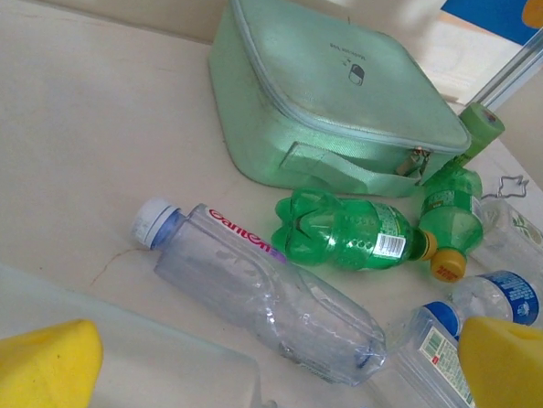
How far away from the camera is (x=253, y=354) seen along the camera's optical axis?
242 millimetres

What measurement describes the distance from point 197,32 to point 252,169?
26.0 centimetres

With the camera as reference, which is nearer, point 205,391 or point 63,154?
point 205,391

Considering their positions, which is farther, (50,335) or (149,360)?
(149,360)

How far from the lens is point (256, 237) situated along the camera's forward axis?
23.9 centimetres

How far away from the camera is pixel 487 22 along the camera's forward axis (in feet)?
2.00

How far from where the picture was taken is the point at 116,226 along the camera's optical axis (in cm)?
25.7

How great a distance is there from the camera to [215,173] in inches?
12.91

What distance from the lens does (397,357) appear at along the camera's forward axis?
0.743ft

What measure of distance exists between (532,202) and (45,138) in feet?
2.22

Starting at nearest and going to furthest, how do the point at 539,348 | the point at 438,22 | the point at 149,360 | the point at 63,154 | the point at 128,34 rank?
the point at 539,348 < the point at 149,360 < the point at 63,154 < the point at 128,34 < the point at 438,22

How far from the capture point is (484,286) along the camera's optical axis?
1.012 feet

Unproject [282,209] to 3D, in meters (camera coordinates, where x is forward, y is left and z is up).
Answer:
(0.288, -0.008, -0.004)

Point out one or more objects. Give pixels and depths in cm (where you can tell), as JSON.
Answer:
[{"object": "case", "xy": [327, 103], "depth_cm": 30.4}, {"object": "clear bottle", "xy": [263, 300]}]

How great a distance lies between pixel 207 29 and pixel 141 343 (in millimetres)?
412

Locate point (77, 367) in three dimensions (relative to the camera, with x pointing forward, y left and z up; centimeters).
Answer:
(8.5, 4.6, -3.9)

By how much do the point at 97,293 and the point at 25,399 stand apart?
0.553ft

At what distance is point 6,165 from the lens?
0.25 meters
